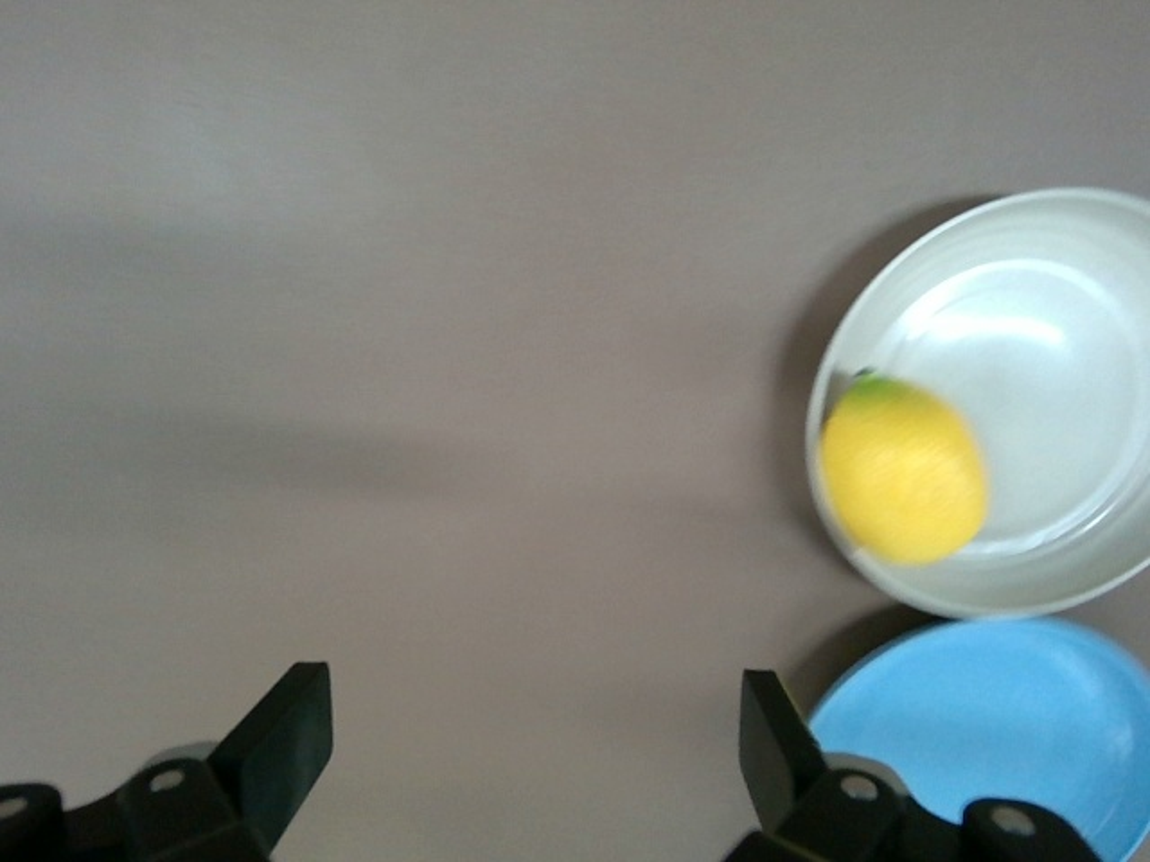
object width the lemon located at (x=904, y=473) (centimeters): 7.7
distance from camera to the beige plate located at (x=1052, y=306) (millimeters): 313
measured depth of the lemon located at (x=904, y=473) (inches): 11.0
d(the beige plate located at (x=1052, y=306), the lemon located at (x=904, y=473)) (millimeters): 116
